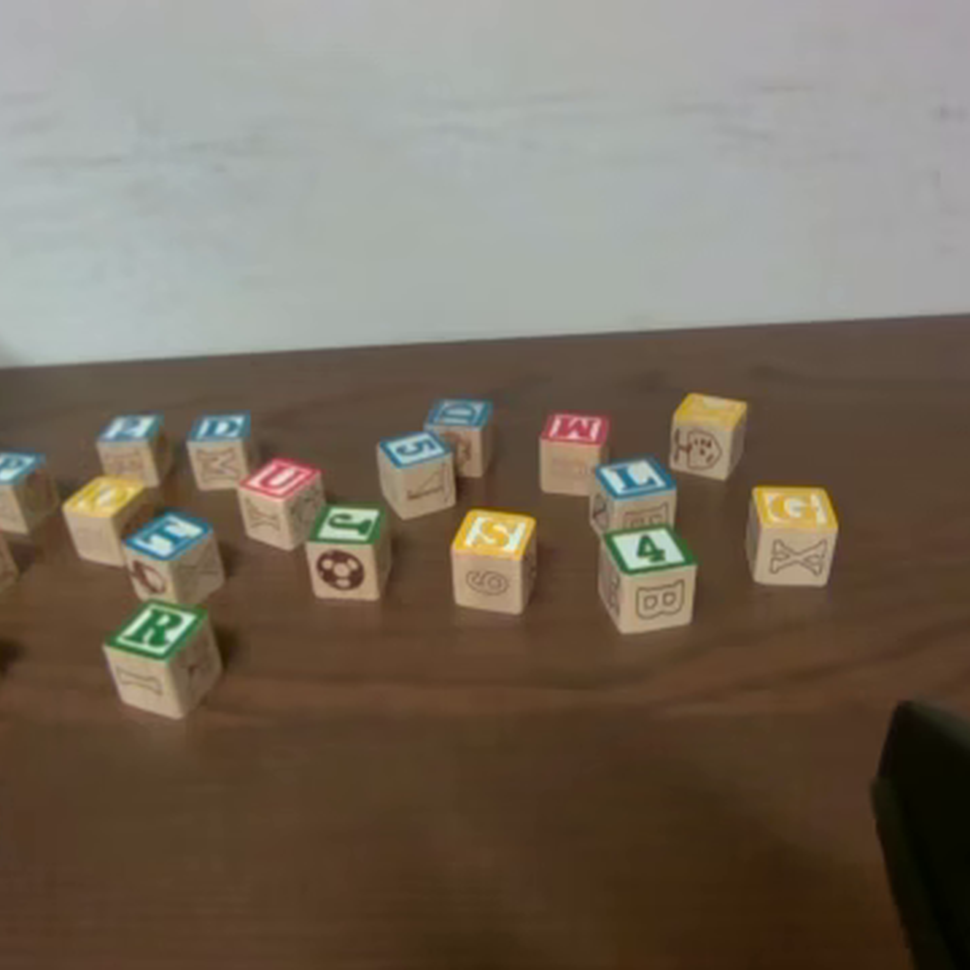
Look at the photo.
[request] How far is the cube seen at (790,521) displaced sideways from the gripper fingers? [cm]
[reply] Around 15.2 cm to the right.
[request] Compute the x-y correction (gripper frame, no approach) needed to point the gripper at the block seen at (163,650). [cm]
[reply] Shift 9.3 cm to the left and 11.8 cm down.
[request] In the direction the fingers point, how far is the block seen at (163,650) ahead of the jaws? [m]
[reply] 0.193 m forward.
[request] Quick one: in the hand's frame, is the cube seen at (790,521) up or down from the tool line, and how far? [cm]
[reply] The TCP, moving up or down in the end effector's frame to center on the cube seen at (790,521), needs to go 9.2 cm down.
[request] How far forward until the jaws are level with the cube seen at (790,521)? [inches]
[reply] Around 9.7 in to go.
